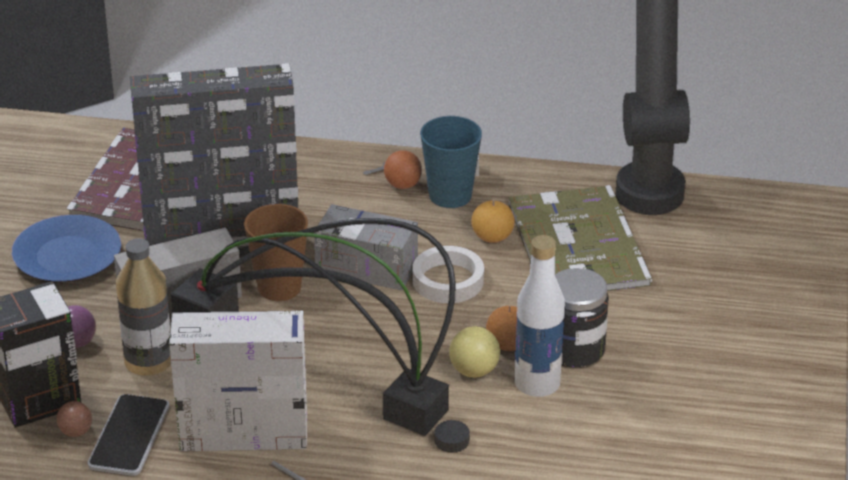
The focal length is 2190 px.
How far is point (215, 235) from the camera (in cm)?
301.6
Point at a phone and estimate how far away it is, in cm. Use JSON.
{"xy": [128, 434], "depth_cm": 280.1}
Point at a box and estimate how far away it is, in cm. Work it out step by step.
Pixel: (239, 380)
Edge pixels: (173, 382), (305, 379)
Apparent size = sqrt((305 - 173)**2 + (382 - 379)**2) = 132 px
Physical size ~ 16.3 cm
Depth = focal length * physical size / apparent size = 2190 * 16.3 / 132 = 270.4 cm
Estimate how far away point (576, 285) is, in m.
2.879
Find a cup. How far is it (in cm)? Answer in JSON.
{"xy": [275, 256], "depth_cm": 297.0}
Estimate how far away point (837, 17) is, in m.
5.266
